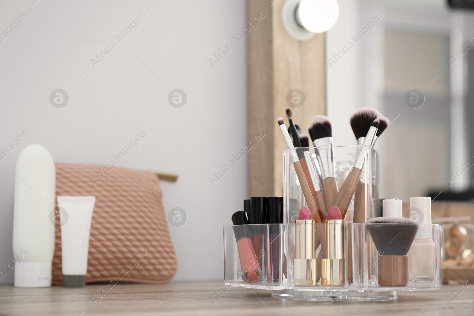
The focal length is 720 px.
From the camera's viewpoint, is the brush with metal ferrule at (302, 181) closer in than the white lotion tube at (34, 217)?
Yes
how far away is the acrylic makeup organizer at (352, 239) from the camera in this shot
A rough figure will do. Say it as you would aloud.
Twenty-eight inches
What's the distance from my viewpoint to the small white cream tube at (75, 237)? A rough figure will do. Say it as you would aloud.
Thirty-six inches
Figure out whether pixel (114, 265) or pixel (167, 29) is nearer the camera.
Pixel (114, 265)
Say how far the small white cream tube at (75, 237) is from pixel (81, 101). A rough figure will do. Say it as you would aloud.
Nine inches
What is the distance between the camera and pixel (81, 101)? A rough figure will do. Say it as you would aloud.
Forty-one inches
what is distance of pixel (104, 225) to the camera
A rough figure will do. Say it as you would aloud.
Thirty-nine inches
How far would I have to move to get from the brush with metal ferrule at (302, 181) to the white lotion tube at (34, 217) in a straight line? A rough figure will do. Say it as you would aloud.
Fourteen inches
